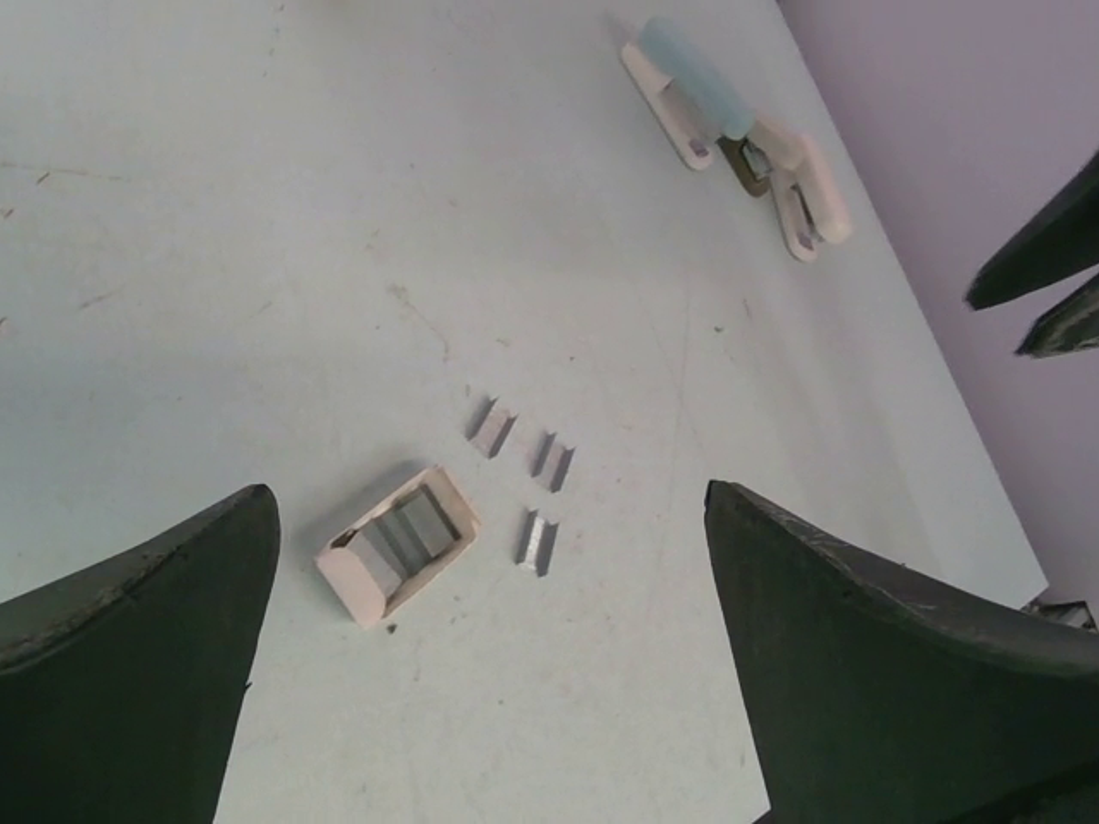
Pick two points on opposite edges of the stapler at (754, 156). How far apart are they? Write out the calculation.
True span: about 22.0 cm
Edges: (626, 47), (848, 236)
Span in the image = sqrt((848 - 626)^2 + (236 - 47)^2) = 292 px
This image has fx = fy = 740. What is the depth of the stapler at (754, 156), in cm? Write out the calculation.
Distance = focal length * true span / span in the image = 740 * 22.0 / 292 = 55.8 cm
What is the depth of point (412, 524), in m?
0.28
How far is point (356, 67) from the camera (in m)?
0.36
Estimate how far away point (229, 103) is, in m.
0.31
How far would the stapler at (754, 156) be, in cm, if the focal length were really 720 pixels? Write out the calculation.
Distance = focal length * true span / span in the image = 720 * 22.0 / 292 = 54.2 cm
